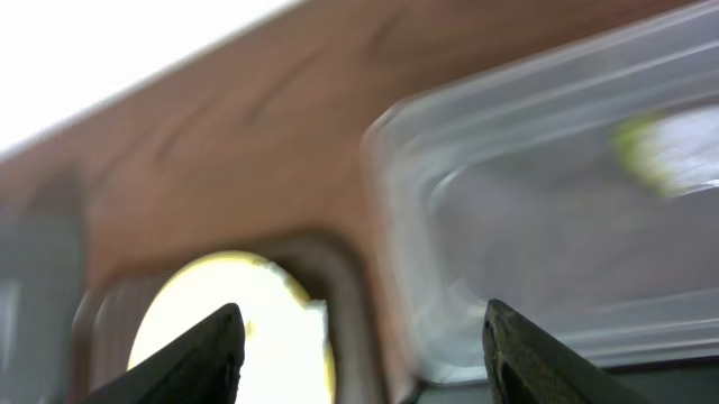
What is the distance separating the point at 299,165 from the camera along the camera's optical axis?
319 millimetres

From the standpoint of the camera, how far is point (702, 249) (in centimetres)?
20.2

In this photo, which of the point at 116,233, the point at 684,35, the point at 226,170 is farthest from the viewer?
the point at 116,233

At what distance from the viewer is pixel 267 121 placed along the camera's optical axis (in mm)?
339

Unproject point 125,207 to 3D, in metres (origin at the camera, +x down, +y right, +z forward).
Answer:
(0.007, -0.241, 0.378)

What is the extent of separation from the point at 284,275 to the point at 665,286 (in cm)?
25.5

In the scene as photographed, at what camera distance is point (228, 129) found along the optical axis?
352 millimetres

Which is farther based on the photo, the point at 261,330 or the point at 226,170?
the point at 226,170

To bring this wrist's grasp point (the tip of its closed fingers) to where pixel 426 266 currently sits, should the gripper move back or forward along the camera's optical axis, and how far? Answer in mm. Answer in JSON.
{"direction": "forward", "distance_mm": 168}

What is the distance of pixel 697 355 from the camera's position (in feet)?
0.676

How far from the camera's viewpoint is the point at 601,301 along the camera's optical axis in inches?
8.64

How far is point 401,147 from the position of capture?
28.9 cm

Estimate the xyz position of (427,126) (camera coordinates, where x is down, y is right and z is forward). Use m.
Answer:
(-0.058, 0.056, 0.285)

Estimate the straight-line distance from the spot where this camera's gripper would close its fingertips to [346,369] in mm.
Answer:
198

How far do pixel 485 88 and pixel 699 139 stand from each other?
0.129m

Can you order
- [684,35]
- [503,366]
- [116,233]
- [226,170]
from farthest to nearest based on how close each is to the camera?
[116,233], [226,170], [684,35], [503,366]

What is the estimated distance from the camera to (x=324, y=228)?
300mm

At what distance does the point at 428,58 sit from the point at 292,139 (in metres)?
0.135

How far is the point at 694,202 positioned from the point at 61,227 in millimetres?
535

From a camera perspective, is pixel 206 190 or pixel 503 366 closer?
pixel 503 366

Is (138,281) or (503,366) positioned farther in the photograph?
(138,281)

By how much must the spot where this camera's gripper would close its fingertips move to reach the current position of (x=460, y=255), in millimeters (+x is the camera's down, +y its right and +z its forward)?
(3, 72, 158)

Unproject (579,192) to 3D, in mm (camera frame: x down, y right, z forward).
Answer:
(-5, 139, 225)

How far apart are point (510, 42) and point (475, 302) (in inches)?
7.79

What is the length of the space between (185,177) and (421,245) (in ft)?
0.792

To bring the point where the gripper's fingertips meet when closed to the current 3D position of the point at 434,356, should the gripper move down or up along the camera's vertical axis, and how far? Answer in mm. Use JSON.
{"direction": "down", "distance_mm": 73}

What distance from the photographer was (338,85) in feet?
1.055
